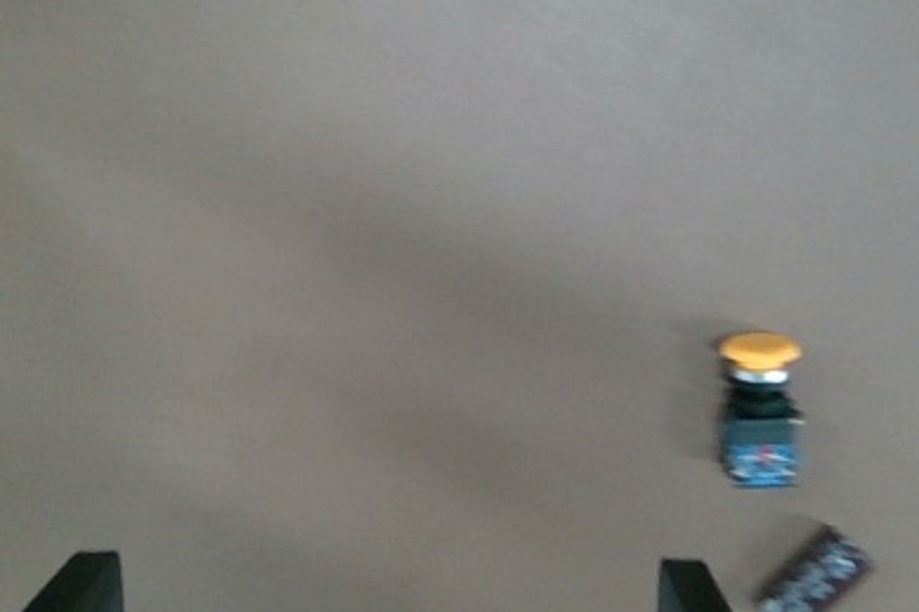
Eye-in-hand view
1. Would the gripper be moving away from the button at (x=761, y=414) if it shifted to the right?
no
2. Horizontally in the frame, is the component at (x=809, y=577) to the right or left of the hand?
right
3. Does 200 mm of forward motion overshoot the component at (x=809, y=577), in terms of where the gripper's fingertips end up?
no
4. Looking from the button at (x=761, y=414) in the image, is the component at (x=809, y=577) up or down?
down
